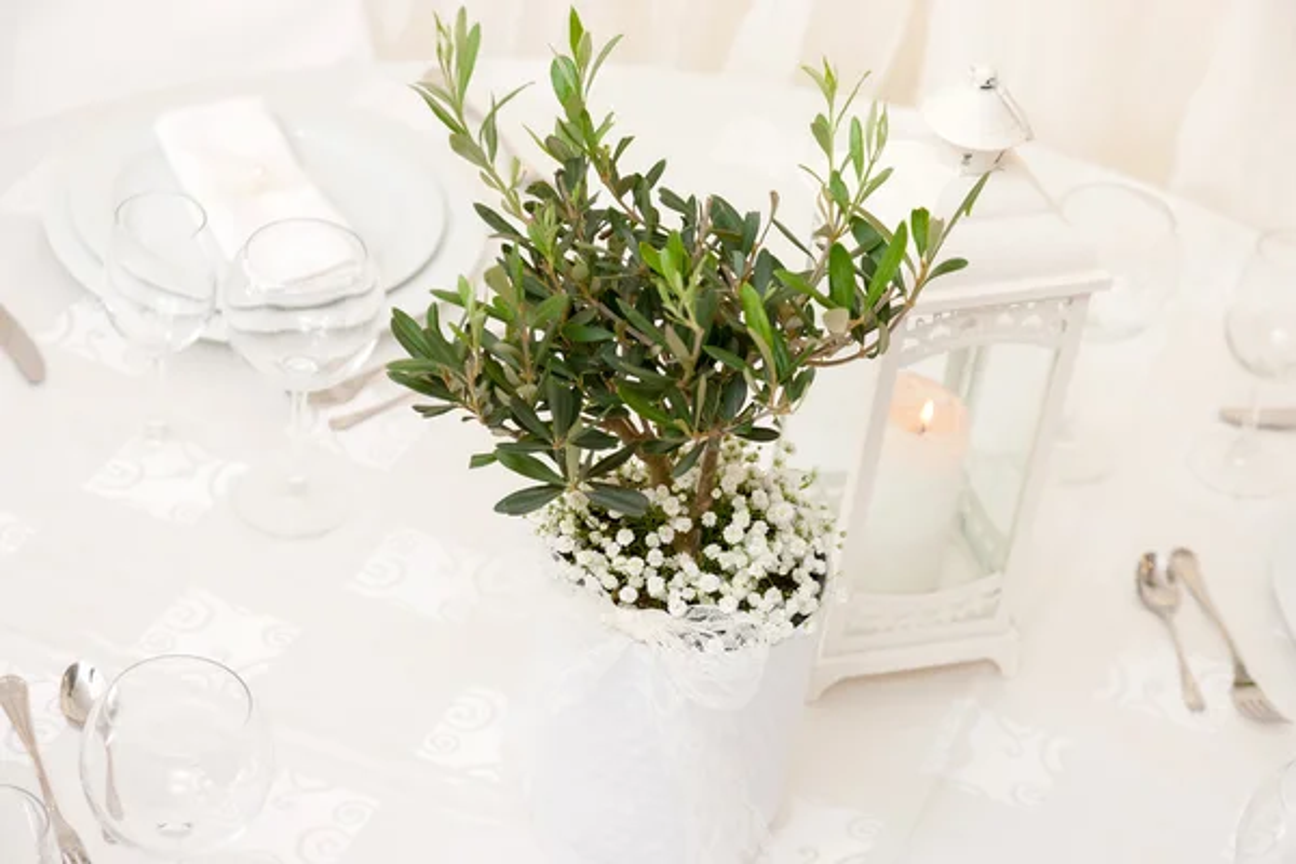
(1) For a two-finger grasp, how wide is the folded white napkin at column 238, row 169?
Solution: 0.3 feet
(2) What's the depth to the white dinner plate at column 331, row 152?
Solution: 6.4 feet
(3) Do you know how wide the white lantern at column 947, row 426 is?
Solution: 0.4 feet
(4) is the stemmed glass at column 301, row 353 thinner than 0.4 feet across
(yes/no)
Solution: Yes
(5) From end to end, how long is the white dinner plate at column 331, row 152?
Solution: 0.9 feet
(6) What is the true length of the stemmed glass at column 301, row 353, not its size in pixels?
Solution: 0.6 feet
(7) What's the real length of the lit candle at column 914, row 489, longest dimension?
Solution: 0.4 feet
